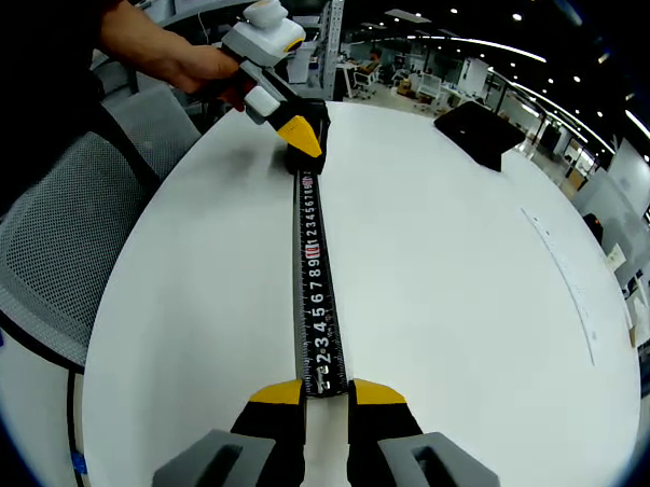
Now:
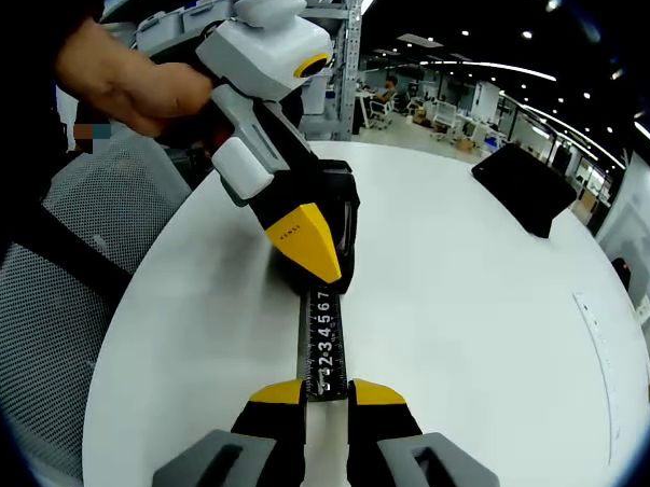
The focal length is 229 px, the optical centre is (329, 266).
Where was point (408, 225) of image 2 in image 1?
[368, 147]
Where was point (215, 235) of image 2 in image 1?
[226, 155]
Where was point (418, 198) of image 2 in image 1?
[380, 134]
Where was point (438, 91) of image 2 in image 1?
[424, 64]
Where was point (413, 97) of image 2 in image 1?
[398, 69]
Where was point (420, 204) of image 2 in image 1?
[381, 137]
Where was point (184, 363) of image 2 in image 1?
[208, 216]
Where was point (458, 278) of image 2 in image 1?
[405, 175]
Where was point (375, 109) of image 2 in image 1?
[359, 80]
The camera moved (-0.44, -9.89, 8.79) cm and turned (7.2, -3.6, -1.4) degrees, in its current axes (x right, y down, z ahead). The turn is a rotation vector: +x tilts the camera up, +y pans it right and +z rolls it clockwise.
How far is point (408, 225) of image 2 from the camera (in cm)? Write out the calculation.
Same point in image 1: (368, 147)
Lens distortion: too large to triangulate
Depth by eye ~ 25.4 cm
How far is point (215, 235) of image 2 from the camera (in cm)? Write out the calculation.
Same point in image 1: (226, 155)
Lens distortion: too large to triangulate
Depth by eye ~ 23.4 cm
